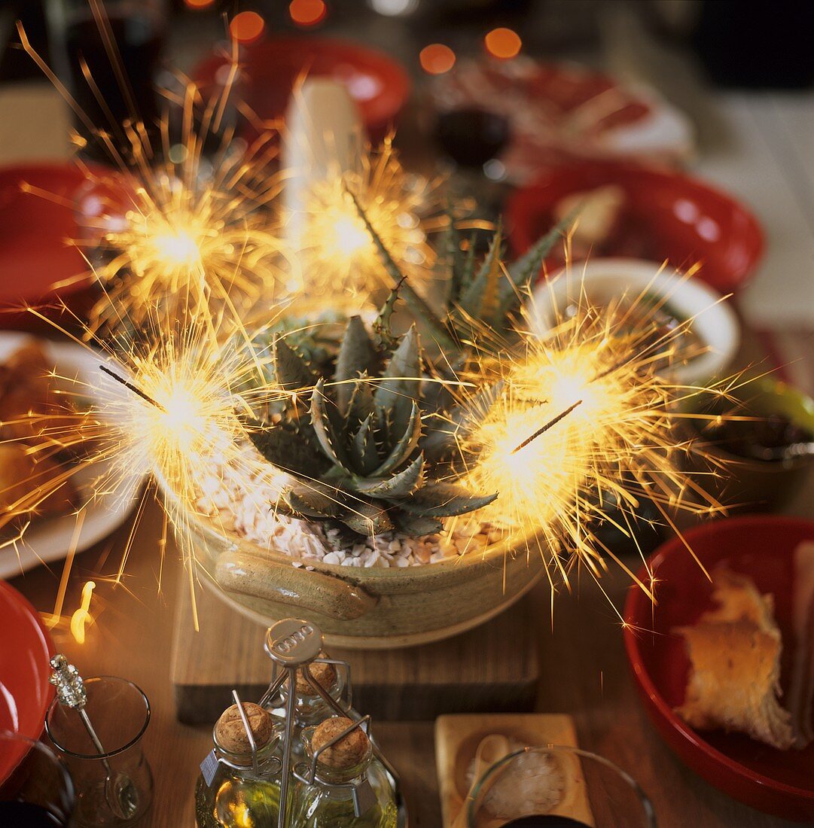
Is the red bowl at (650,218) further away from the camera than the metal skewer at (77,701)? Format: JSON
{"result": true}
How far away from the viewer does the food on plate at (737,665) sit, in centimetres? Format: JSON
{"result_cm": 79.3}
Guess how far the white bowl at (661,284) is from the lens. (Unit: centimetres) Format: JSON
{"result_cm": 106.1}
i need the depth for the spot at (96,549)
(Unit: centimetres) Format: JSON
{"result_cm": 86.5}
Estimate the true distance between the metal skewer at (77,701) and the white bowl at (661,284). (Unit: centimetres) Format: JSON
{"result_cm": 56.8}
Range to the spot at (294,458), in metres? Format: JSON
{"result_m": 0.742}
